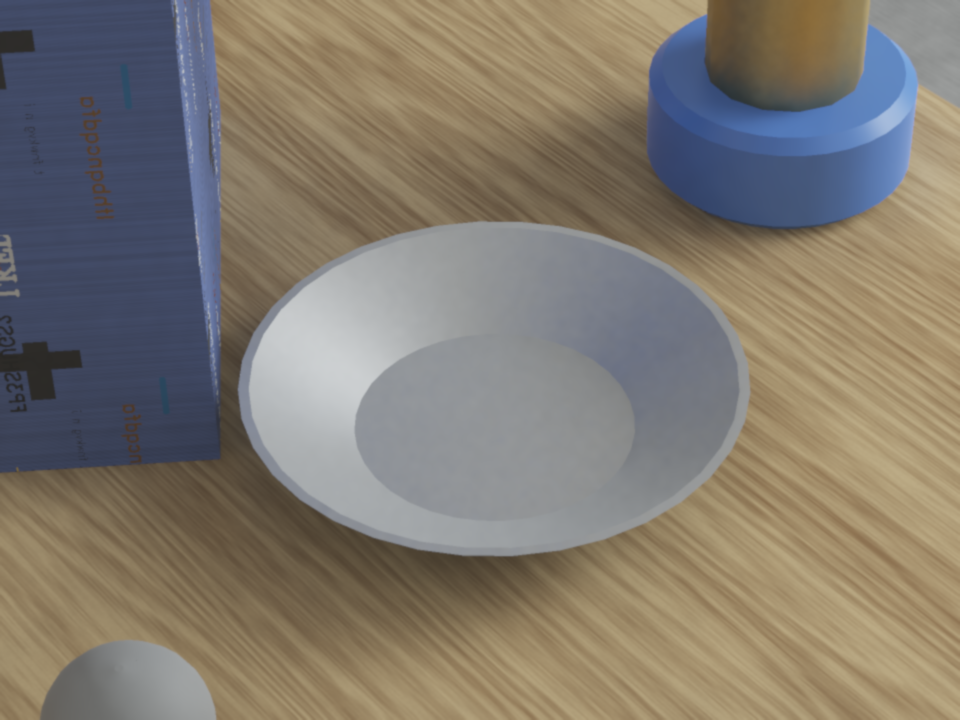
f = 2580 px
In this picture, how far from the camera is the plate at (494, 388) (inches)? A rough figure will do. Somewhere near 29 inches.
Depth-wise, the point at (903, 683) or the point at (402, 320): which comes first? The point at (903, 683), it seems.
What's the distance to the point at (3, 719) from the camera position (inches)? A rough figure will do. Depth: 26 inches.
